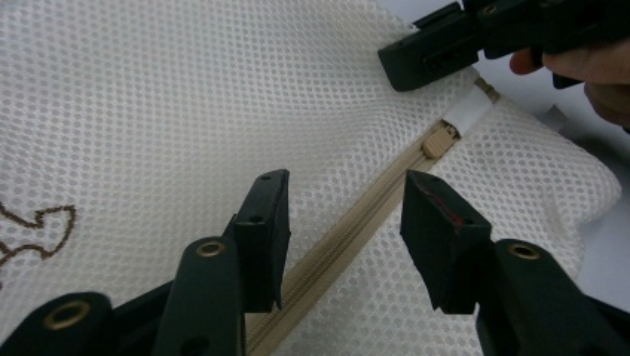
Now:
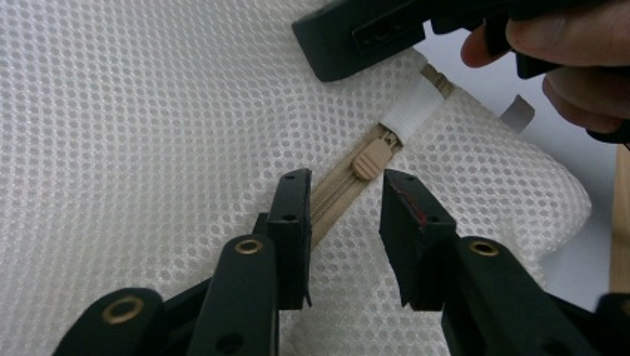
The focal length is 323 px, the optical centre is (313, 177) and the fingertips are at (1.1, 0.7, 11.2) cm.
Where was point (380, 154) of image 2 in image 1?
[444, 140]
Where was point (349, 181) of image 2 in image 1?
[421, 159]
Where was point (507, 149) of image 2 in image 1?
[547, 141]
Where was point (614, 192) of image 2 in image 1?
out of view
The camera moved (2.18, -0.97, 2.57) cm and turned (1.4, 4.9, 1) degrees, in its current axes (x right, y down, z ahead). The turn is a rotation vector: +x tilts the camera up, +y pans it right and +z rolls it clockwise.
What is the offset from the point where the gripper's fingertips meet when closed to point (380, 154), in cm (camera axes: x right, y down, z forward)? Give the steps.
In image 1: (444, 140)
Lens distortion: small
With the camera's turn undone = (444, 140) rotated by (-1.4, -4.9, -1) degrees = (412, 147)
Parallax in x = 412 − 380 = 32 px
Pixels from centre = 412 − 313 = 99 px
Depth = (focal length × move right − pixels from centre × move ahead) / parallax = (323 × 2.18 − 99 × 2.57) / 32 = (704.14 − 254.43) / 32 = 449.71 / 32 = 14.1 cm
Right of the camera = (x − centre x) × depth / focal length = (380 − 313) × 14.1 / 323 = 2.9 cm
Down from the camera = (y − centre y) × depth / focal length = (154 − 177) × 14.1 / 323 = -1.0 cm
From the fingertips = (right, down, depth) − fingertips = (2.9, -1.0, 14.1) − (1.1, 0.7, 11.2) = (1.8, -1.7, 2.9) cm
Would closing now pinch that exact spot? no
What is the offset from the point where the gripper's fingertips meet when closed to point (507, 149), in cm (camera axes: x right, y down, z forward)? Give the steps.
In image 1: (547, 141)
Lens distortion: small
With the camera's turn undone = (547, 141) rotated by (-1.4, -4.9, -1) degrees = (506, 147)
Parallax in y = 147 − 149 = -2 px, too small to triangulate
Estimated depth ≈ 13.6 cm
Right of the camera = (x − centre x) × depth / focal length = (507 − 313) × 13.6 / 323 = 8.2 cm
Down from the camera = (y − centre y) × depth / focal length = (149 − 177) × 13.6 / 323 = -1.2 cm
From the fingertips = (right, down, depth) − fingertips = (8.2, -1.2, 13.6) − (1.1, 0.7, 11.2) = (7.1, -1.9, 2.4) cm
Would closing now pinch that exact spot? no
